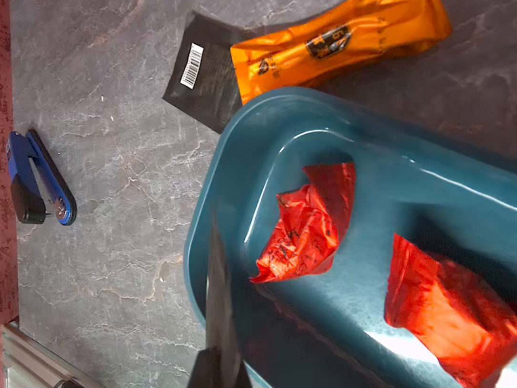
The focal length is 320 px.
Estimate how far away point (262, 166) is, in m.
0.255
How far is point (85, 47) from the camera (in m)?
0.406
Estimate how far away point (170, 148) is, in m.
0.329
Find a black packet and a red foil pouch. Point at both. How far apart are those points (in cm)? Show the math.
Black packet: pixel (204, 67), depth: about 29.7 cm
Red foil pouch: pixel (445, 303), depth: about 16.6 cm
Difference across the image: about 20.5 cm
Depth difference = 29.7 - 16.6 = 13.1 cm
Straight-line distance = sqrt(difference across the image^2 + depth difference^2) = sqrt(20.5^2 + 13.1^2) = 24.3 cm
